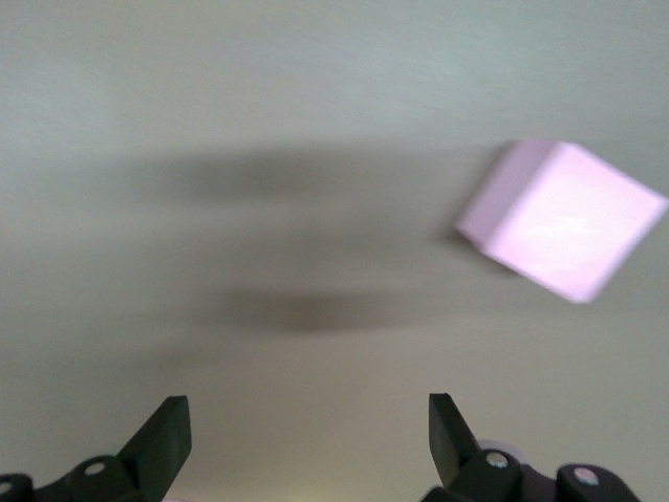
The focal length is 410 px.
need distance the surface at 346,348 to the pink block near 562,219
I need it in mm.
161

Quick one: depth of the surface at 64,444 in mm?
327

Which lies at the greater depth: the pink block near 562,219 or the surface at 343,254?
surface at 343,254

